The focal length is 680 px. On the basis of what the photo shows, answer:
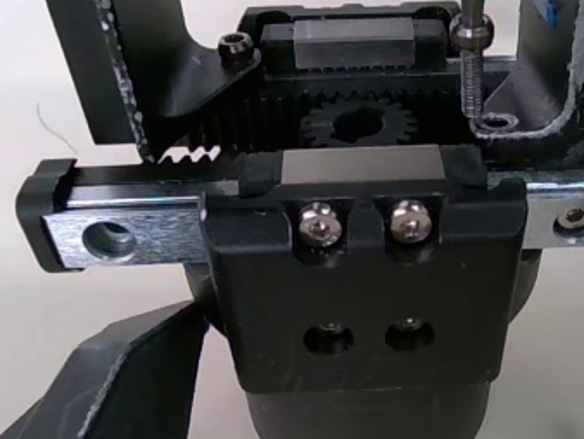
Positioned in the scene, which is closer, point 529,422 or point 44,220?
point 44,220

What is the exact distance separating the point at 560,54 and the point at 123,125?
0.052m

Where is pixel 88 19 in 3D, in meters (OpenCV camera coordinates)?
(-0.021, -0.020, 0.074)

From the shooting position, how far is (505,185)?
0.069 meters

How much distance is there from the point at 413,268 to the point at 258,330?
0.019m

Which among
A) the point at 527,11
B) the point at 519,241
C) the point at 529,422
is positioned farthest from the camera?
the point at 529,422

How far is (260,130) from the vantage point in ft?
0.341

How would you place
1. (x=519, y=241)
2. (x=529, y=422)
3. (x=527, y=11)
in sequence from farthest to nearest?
(x=529, y=422)
(x=527, y=11)
(x=519, y=241)

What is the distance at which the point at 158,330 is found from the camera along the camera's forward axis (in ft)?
0.276

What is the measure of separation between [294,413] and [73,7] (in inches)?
2.45

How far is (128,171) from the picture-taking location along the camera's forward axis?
3.36 inches

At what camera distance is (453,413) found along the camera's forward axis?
0.335 feet

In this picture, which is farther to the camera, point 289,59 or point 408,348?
point 289,59

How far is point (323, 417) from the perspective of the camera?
0.099 m

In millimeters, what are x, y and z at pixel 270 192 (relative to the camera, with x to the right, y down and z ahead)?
(-2, -3, 71)

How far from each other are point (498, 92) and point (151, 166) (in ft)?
0.149

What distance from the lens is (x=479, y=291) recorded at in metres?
0.071

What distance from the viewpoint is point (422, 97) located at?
0.325ft

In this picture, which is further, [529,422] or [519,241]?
[529,422]

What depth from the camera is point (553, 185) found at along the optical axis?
0.248 feet

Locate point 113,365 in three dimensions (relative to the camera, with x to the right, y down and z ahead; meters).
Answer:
(-0.019, 0.016, 0.074)

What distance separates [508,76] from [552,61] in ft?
0.039

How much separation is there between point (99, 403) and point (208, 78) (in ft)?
0.161
